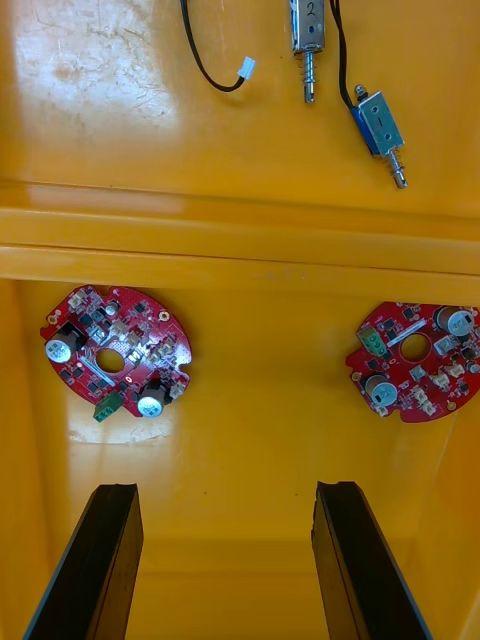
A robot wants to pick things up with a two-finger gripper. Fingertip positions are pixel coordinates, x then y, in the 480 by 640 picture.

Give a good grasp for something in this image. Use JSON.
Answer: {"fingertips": [[348, 159], [409, 119]]}

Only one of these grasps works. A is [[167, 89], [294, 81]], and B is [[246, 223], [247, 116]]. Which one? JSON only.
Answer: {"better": "A", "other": "misses"}

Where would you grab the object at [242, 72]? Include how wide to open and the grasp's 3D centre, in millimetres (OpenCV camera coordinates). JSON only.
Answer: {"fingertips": [[225, 118], [226, 45]], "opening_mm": 33, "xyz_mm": [-2, -115, 197]}

